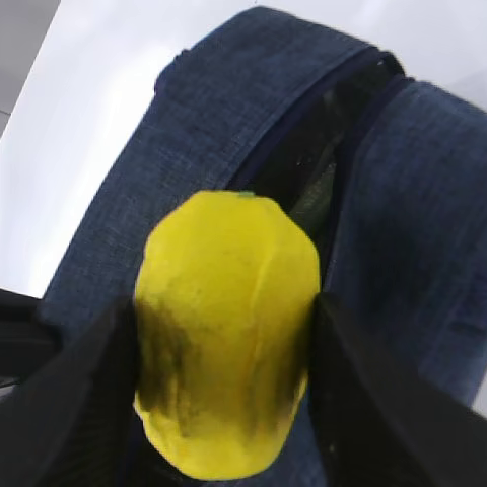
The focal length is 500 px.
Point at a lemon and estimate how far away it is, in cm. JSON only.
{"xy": [228, 325], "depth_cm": 10.1}
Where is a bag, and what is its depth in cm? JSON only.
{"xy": [446, 203], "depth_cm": 14.1}
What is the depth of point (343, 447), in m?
0.09
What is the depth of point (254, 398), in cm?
10.5
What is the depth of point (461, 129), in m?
0.15
